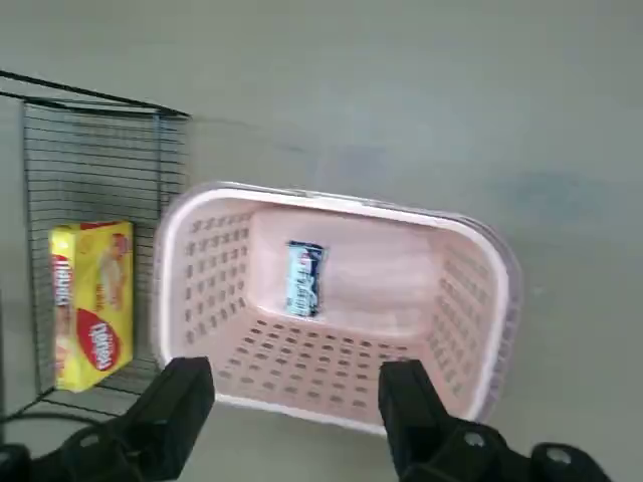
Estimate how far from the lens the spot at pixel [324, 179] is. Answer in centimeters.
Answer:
The spot at pixel [324, 179] sits about 47.2 cm away.
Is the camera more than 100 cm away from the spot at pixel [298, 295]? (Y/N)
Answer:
N.
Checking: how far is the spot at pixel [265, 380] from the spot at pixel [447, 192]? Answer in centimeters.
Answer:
Somewhere around 29.0 cm.
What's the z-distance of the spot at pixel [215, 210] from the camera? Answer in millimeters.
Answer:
362 mm from the camera.
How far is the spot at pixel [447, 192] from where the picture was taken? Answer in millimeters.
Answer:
I'd estimate 454 mm.
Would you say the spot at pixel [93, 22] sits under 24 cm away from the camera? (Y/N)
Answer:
N.
